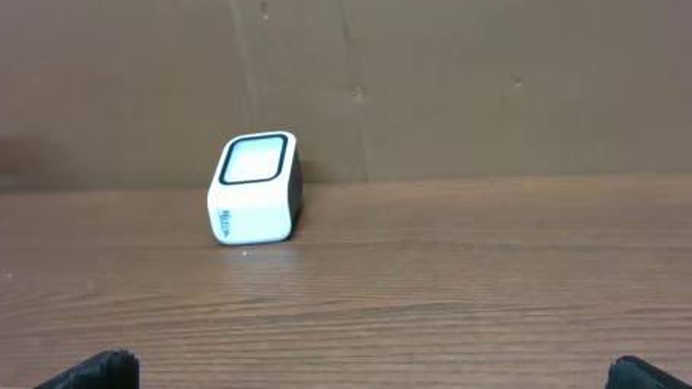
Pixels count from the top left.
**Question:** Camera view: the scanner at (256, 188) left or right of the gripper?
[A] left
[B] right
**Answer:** A

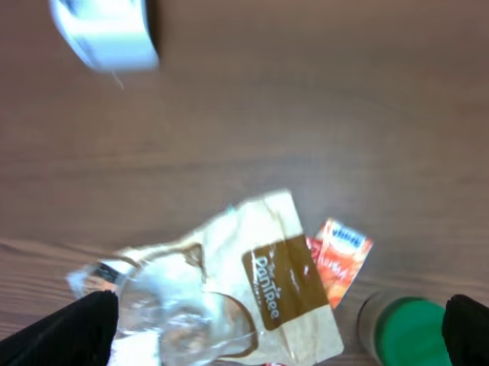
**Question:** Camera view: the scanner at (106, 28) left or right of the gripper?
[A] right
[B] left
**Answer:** B

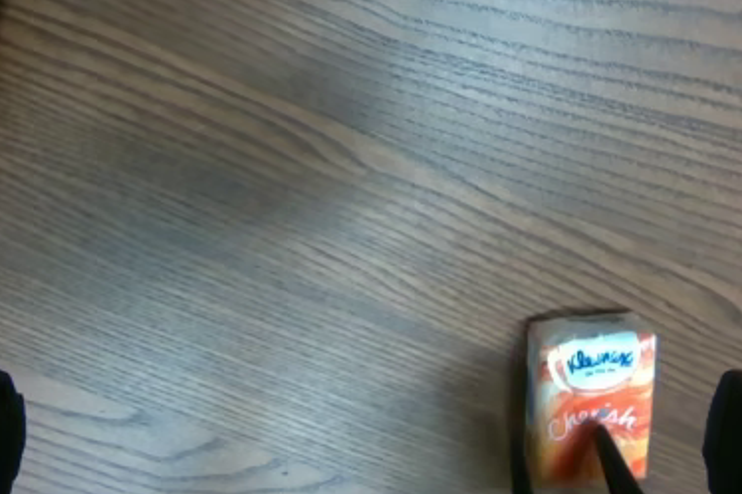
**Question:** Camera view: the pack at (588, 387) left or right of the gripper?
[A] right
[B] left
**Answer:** A

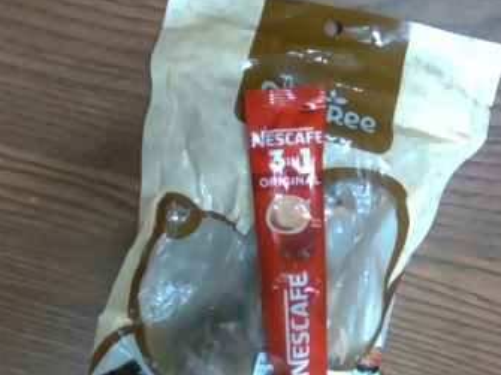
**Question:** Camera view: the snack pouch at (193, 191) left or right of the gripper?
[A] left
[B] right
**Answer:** A

